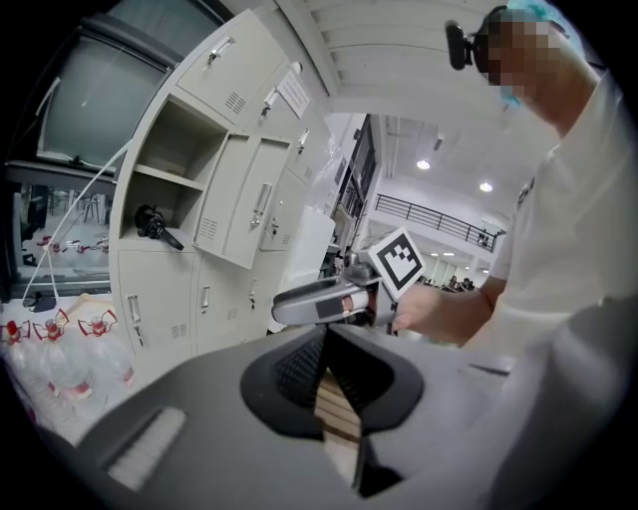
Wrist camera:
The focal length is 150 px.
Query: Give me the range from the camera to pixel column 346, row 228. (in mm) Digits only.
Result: 3050
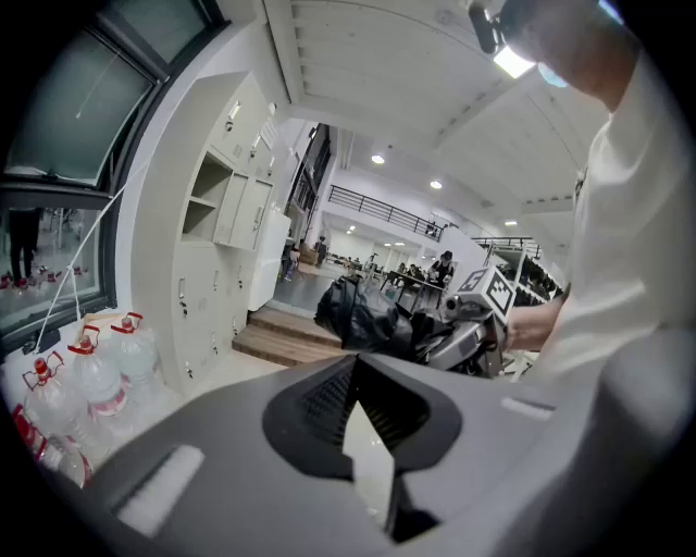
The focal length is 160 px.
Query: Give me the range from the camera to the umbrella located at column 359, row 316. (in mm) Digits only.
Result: 1093
